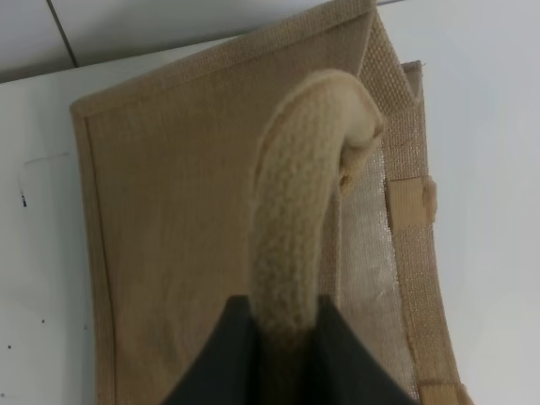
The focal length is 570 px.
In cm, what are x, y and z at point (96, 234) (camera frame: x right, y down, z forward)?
(-14.2, 2.6, 46.7)

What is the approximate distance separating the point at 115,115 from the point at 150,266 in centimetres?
12.6

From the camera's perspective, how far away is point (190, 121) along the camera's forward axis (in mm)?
435

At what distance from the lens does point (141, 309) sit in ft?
1.460

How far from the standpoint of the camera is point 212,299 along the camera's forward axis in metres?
0.421

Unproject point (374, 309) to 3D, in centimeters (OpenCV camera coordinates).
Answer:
(8.3, 8.4, 45.7)

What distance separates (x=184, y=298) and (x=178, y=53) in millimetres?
232

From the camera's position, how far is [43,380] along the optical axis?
455 mm

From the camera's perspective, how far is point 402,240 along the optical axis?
1.540 ft

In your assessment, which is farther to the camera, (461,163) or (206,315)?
(461,163)

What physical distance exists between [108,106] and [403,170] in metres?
0.247

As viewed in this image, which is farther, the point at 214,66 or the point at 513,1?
the point at 513,1

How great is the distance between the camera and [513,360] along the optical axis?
0.490m

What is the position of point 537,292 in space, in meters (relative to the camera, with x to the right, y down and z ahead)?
(0.231, 0.077, 0.506)

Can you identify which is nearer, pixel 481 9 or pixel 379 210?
pixel 379 210

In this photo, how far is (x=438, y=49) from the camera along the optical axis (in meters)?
0.551

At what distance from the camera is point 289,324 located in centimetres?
9.5

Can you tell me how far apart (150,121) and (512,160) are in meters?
0.327

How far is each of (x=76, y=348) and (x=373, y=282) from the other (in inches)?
9.59

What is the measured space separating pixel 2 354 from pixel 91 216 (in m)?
0.128

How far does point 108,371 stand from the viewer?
452 millimetres
